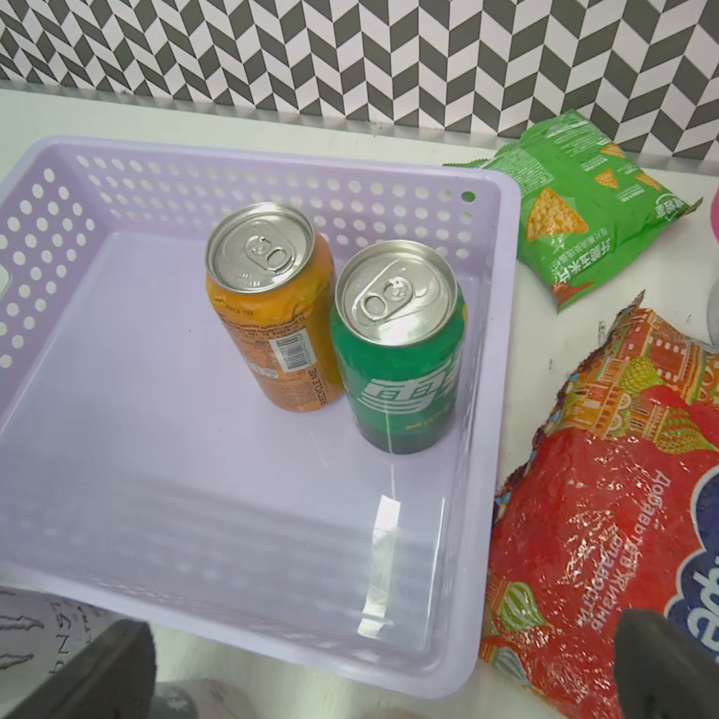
If the image were mirrored left-to-right, which side would the green can @ (x=401, y=304) be on relative to the orange can @ (x=268, y=259), right or left? left
If the image were flipped left-to-right, on which side of the green can @ (x=401, y=304) would the orange can @ (x=268, y=259) be, left or right? right
Say the crinkled green snack bag @ (x=597, y=208) is blown leftward. Does it drift toward the edge or the middle of the image? the middle
